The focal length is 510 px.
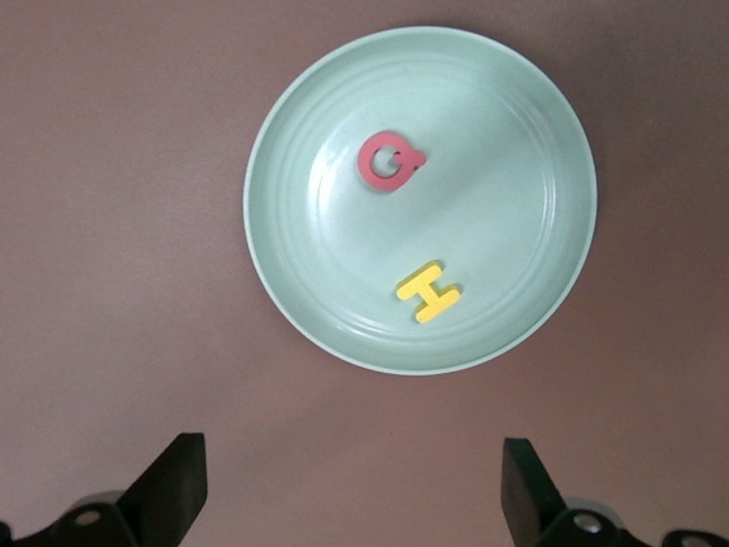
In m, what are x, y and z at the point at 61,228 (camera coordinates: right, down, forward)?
(-0.190, -0.029, 0.322)

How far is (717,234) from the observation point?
30.6 centimetres

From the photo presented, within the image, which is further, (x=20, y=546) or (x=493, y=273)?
(x=493, y=273)

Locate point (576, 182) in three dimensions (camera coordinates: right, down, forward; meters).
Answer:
(0.120, -0.052, 0.279)

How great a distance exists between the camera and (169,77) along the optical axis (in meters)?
0.291

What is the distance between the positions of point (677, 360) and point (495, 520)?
18.2cm

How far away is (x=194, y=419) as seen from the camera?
36.5 cm

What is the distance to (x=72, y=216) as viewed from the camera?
1.049ft

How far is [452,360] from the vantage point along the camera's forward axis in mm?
318

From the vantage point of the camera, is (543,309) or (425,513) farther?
(425,513)

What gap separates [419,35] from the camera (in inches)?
10.04

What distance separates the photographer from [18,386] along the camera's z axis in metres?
0.361

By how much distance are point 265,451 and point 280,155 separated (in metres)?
0.216

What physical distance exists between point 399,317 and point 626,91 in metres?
0.190

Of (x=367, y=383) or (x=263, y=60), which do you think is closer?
(x=263, y=60)

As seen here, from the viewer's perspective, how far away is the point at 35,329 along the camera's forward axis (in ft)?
1.135

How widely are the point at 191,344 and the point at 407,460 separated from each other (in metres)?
0.176

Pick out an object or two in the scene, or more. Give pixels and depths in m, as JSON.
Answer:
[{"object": "red letter", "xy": [386, 161], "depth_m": 0.294}, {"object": "pale green plate", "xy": [513, 112], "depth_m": 0.279}]
